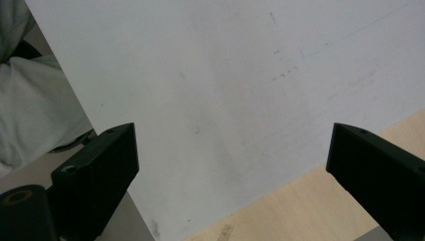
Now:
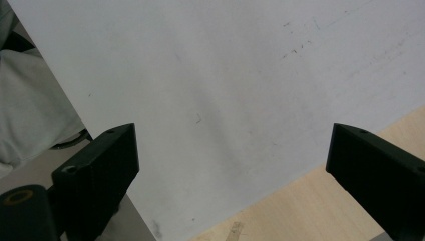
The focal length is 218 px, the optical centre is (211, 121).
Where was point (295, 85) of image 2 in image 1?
[282, 104]
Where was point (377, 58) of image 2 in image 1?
[352, 84]
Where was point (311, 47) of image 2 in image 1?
[297, 72]
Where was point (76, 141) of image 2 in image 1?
[71, 145]
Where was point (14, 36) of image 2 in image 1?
[23, 44]
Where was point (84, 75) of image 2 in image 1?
[98, 87]
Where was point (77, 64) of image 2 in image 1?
[92, 77]
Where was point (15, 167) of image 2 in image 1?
[15, 168]
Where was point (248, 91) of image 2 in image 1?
[241, 108]
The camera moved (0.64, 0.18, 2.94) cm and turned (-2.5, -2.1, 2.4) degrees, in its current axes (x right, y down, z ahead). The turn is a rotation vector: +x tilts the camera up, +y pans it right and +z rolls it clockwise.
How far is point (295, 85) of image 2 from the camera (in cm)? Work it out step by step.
Match in image 1: (282, 104)
Lens distortion: small
With the camera's turn undone = (282, 104) rotated by (2.5, 2.1, -2.4) degrees = (290, 91)
Disparity in y = 91 - 85 = 6 px, too small to triangulate
Depth by eye ≈ 22.1 cm
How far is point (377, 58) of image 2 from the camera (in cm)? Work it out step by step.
Match in image 1: (352, 84)
Lens distortion: small
With the camera's turn undone = (352, 84) rotated by (2.5, 2.1, -2.4) degrees = (363, 67)
Disparity in x = 363 - 377 = -14 px
Pixels from centre = 363 - 211 = 152 px
Depth = (focal length * move right - pixels from centre * move ahead) / disparity = (218 * 0.64 - 152 * 2.94) / (-14) = (139.52 - 446.88) / (-14) = -307.36 / (-14) = 22.0 cm
